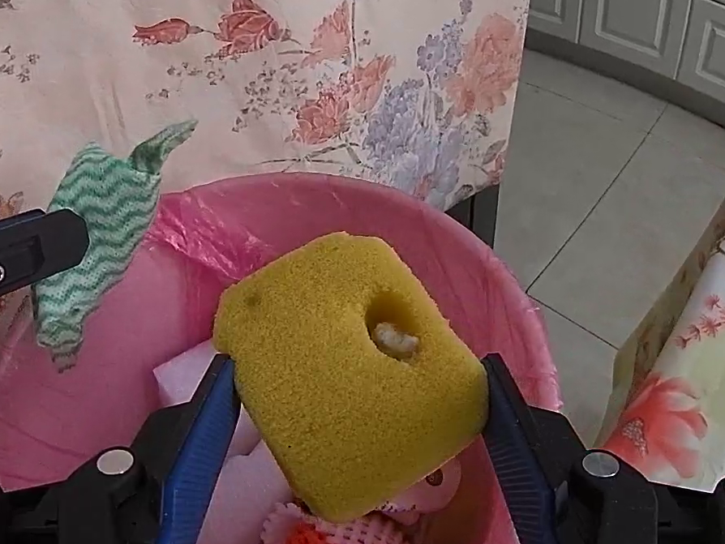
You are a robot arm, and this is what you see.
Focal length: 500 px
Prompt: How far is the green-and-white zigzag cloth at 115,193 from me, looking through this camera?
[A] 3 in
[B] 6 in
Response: [B] 6 in

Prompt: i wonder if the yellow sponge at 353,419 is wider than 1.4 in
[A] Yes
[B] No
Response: [A] Yes

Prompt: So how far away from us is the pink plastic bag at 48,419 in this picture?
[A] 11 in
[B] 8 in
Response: [B] 8 in

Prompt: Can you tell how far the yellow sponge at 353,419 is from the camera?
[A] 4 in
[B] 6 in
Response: [A] 4 in

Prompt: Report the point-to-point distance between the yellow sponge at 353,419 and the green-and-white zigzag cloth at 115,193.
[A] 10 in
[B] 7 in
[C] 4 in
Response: [C] 4 in

